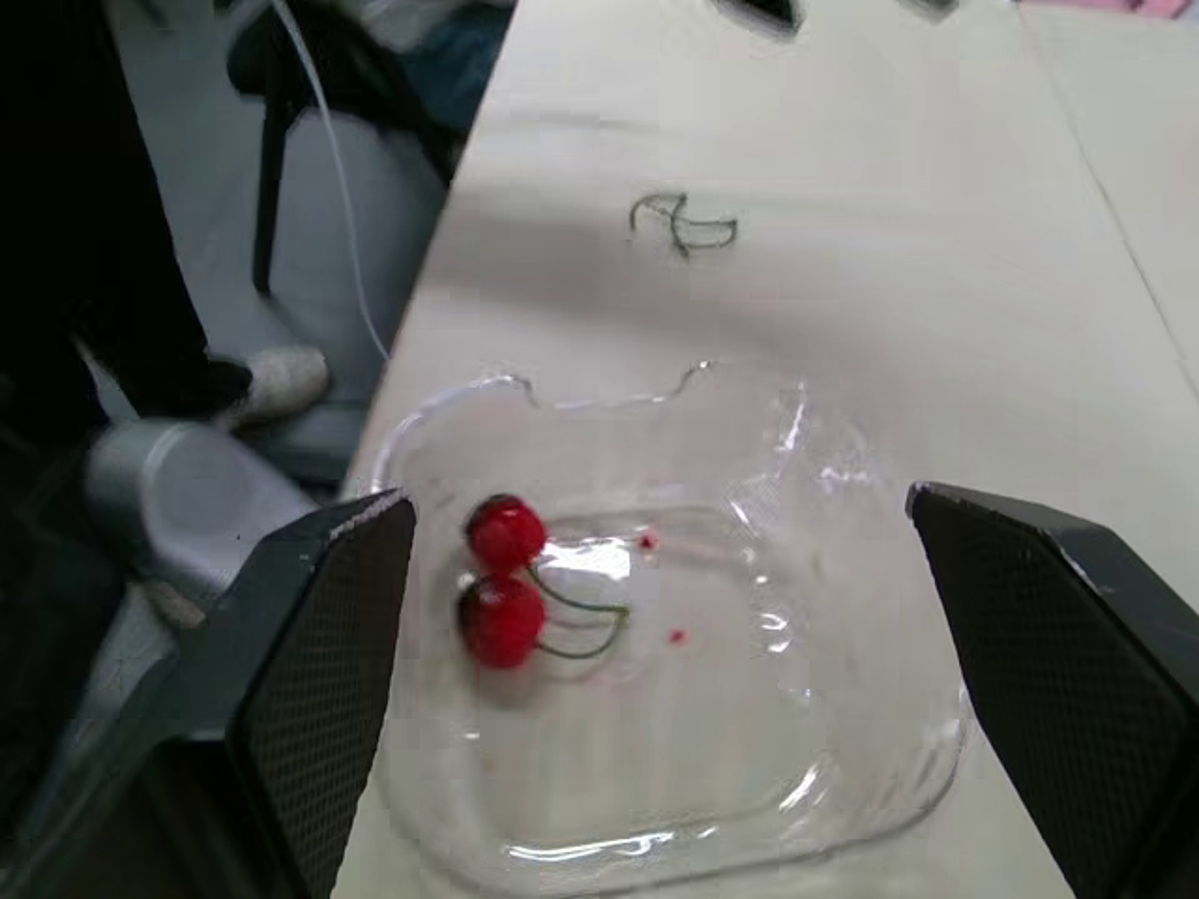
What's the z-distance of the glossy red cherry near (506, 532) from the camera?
25.6 centimetres.
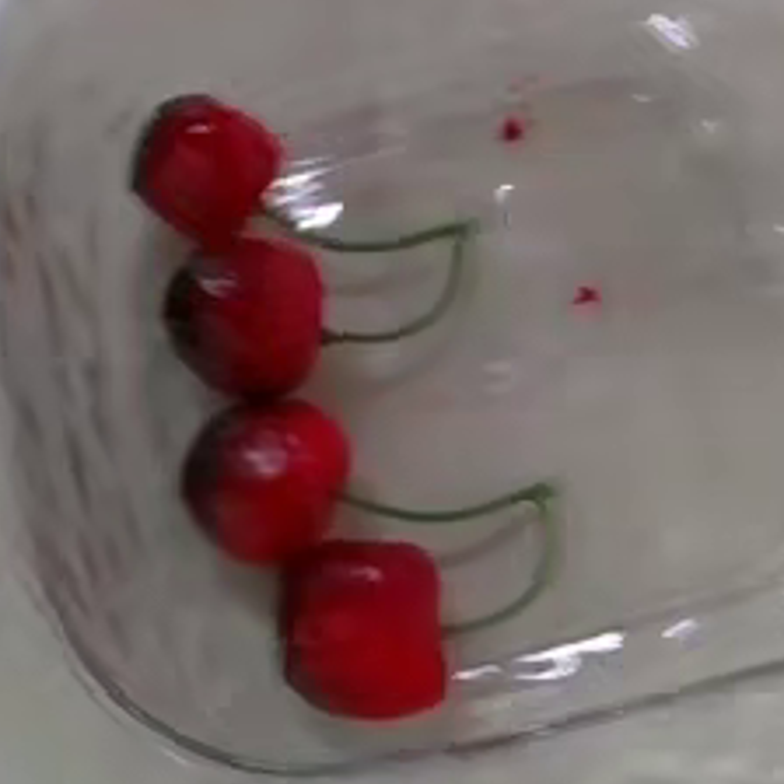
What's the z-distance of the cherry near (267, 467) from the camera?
23.9 centimetres.
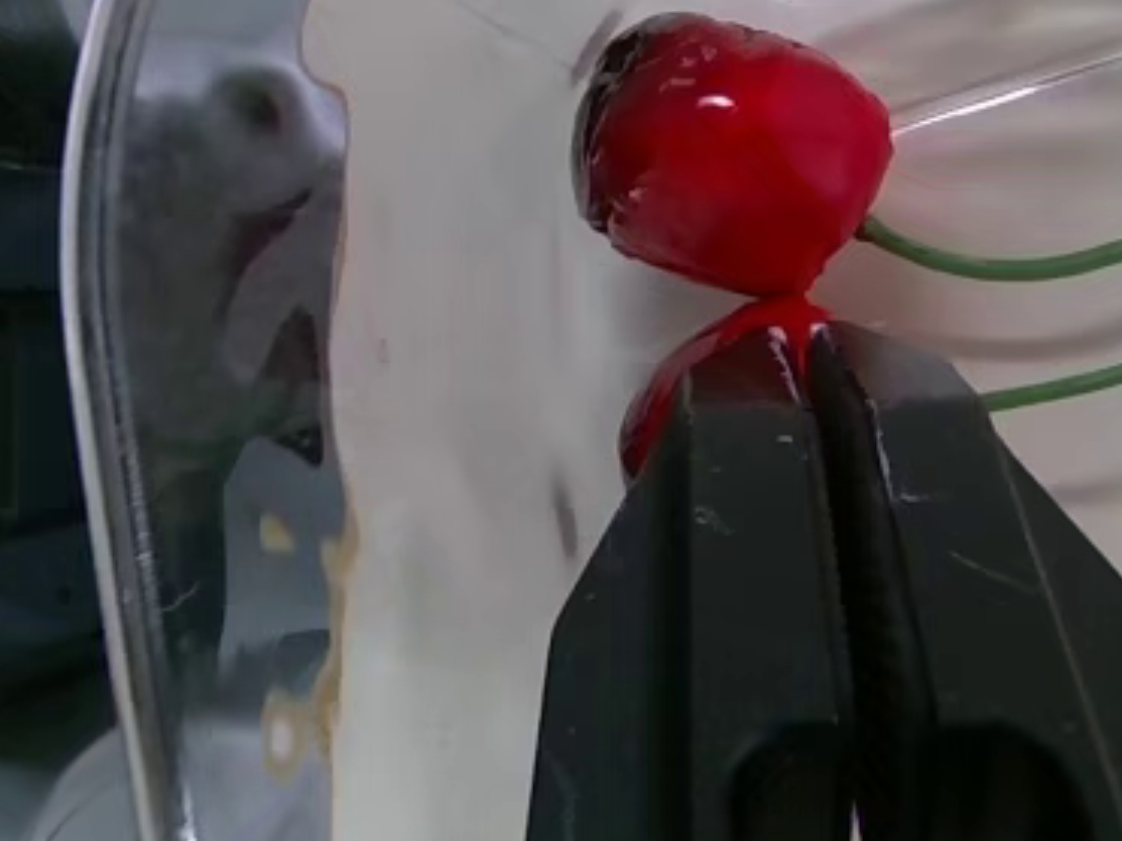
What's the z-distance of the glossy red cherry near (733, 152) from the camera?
10.1 centimetres.
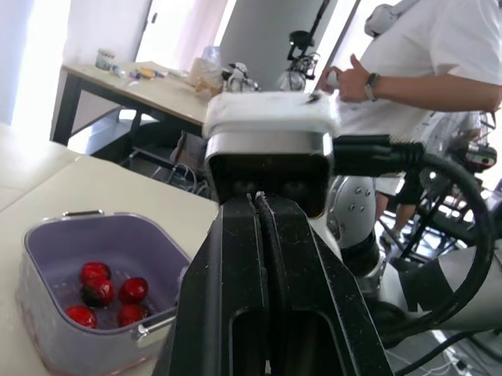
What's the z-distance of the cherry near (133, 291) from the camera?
35.2 centimetres.
